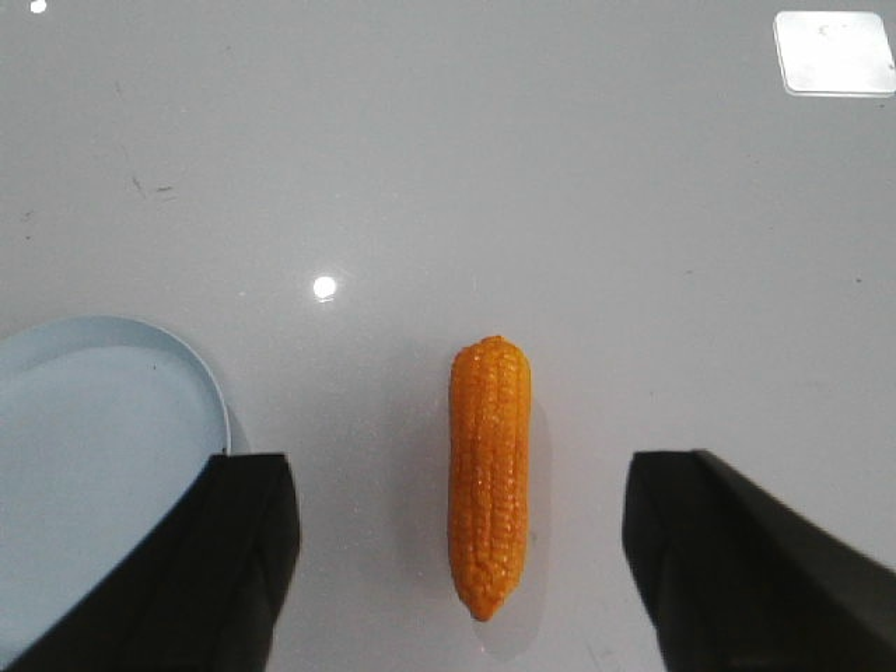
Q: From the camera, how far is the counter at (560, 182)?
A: ~46 cm.
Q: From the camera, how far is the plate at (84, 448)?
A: ~39 cm.
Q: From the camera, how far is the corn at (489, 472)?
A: ~33 cm.
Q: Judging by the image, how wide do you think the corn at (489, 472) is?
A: ~4 cm.
